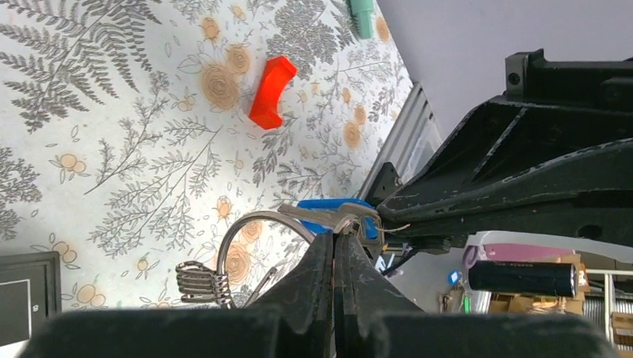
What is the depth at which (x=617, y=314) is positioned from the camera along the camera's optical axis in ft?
10.822

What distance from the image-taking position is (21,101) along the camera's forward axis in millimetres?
270

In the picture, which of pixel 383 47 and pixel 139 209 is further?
pixel 383 47

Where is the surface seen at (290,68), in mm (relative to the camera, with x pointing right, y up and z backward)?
(-28, 121, -436)

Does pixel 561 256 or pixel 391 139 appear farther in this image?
pixel 561 256

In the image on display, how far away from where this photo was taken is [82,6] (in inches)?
11.98

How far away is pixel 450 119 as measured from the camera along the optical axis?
77.4 centimetres

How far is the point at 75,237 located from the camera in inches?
11.21

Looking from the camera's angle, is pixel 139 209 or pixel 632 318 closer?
pixel 139 209

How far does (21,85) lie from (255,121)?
197mm

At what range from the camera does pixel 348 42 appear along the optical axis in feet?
1.872

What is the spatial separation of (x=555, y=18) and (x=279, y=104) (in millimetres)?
448

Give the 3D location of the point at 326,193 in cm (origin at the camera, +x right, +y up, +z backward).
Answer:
(1.3, -1.8, -50.1)

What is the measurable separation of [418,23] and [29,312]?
25.57 inches

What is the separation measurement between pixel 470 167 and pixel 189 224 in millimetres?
262

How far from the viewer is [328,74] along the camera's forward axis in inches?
20.79

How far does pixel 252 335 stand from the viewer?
0.032m

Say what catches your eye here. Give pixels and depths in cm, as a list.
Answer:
- small silver blue-capped key [345,218]: 16.3 cm
